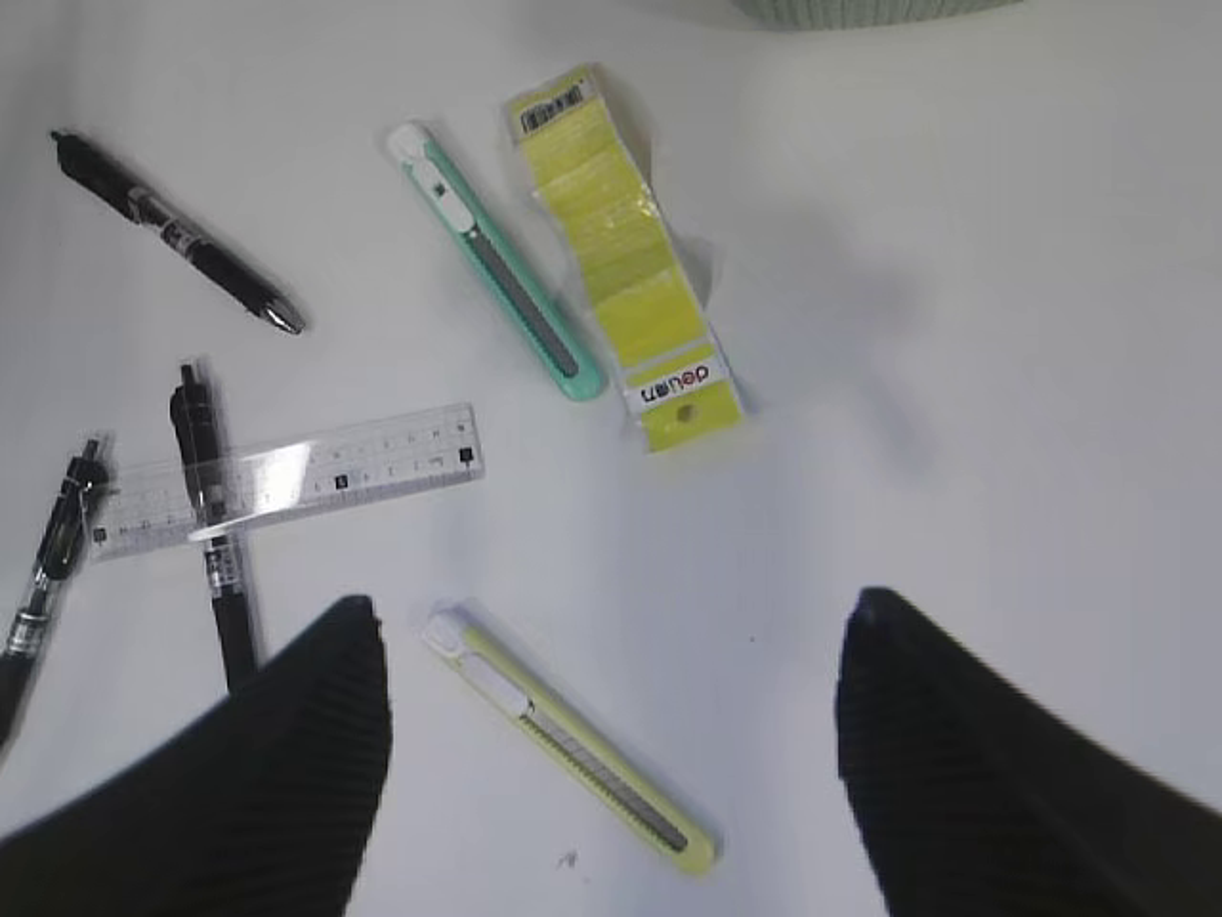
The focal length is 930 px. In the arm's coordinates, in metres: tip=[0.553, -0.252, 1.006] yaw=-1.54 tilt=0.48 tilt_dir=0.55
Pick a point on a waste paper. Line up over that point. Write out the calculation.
Waste paper: at (621, 268)
Where the gripper would land: (747, 487)
Offset right in the image: about -0.045 m
Offset up in the image: about 0.079 m
Image right, in the arm's axes = (cos(yaw), sin(yaw)) = (cos(-1.54), sin(-1.54)) = (0.031, -1.000)
Image up, in the arm's axes = (-sin(yaw), cos(yaw)) = (1.000, 0.031)
Move = offset right * image right + offset up * image up = -0.045 * (0.031, -1.000) + 0.079 * (1.000, 0.031) = (0.078, 0.047) m
New position = tip + move = (0.553, -0.252) + (0.078, 0.047) = (0.631, -0.205) m
Length of the move = sqrt(0.078^2 + 0.047^2) = 0.091 m
Lined up before moving (within 0.02 m)? 0.091 >= 0.02, so no
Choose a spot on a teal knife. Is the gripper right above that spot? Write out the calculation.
Teal knife: at (493, 258)
Where the gripper would land: (747, 487)
Offset right in the image: about -0.093 m
Offset up in the image: about 0.085 m
Image right, in the arm's axes = (cos(yaw), sin(yaw)) = (cos(-1.54), sin(-1.54)) = (0.031, -1.000)
Image up, in the arm's axes = (-sin(yaw), cos(yaw)) = (1.000, 0.031)
Move = offset right * image right + offset up * image up = -0.093 * (0.031, -1.000) + 0.085 * (1.000, 0.031) = (0.082, 0.096) m
New position = tip + move = (0.553, -0.252) + (0.082, 0.096) = (0.635, -0.156) m
Length of the move = sqrt(0.082^2 + 0.096^2) = 0.126 m
Lined up (within 0.02 m)? 0.126 >= 0.02, so no
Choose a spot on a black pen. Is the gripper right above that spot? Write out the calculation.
Black pen: at (210, 535)
Where the gripper would land: (747, 487)
Offset right in the image: about -0.209 m
Offset up in the image: about -0.021 m
Image right, in the arm's axes = (cos(yaw), sin(yaw)) = (cos(-1.54), sin(-1.54)) = (0.031, -1.000)
Image up, in the arm's axes = (-sin(yaw), cos(yaw)) = (1.000, 0.031)
Move = offset right * image right + offset up * image up = -0.209 * (0.031, -1.000) + (-0.021) * (1.000, 0.031) = (-0.027, 0.208) m
New position = tip + move = (0.553, -0.252) + (-0.027, 0.208) = (0.526, -0.044) m
Length of the move = sqrt((-0.027)^2 + 0.208^2) = 0.210 m
Lined up (within 0.02 m)? 0.210 >= 0.02, so no
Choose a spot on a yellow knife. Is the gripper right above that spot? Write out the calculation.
Yellow knife: at (573, 742)
Where the gripper would land: (747, 487)
Offset right in the image: about -0.060 m
Offset up in the image: about -0.089 m
Image right, in the arm's axes = (cos(yaw), sin(yaw)) = (cos(-1.54), sin(-1.54)) = (0.031, -1.000)
Image up, in the arm's axes = (-sin(yaw), cos(yaw)) = (1.000, 0.031)
Move = offset right * image right + offset up * image up = -0.060 * (0.031, -1.000) + (-0.089) * (1.000, 0.031) = (-0.091, 0.057) m
New position = tip + move = (0.553, -0.252) + (-0.091, 0.057) = (0.462, -0.195) m
Length of the move = sqrt((-0.091)^2 + 0.057^2) = 0.107 m
Lined up (within 0.02 m)? 0.107 >= 0.02, so no
